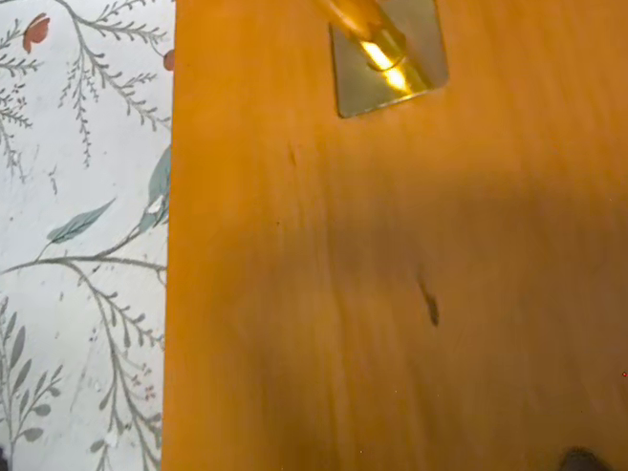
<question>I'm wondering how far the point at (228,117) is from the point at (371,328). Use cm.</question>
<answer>Close to 6.3 centimetres.</answer>
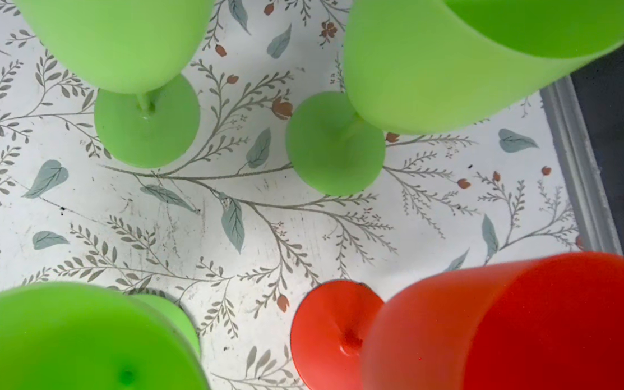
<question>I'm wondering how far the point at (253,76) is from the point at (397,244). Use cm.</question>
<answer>Close to 15.7 centimetres.</answer>
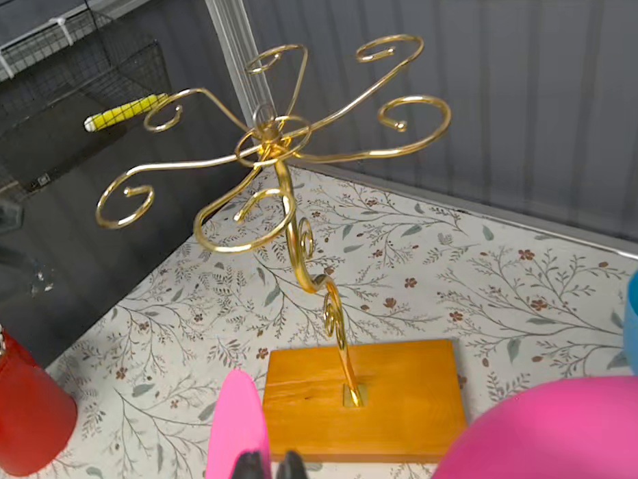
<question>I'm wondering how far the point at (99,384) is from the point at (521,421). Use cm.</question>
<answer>Close to 62.1 centimetres.</answer>
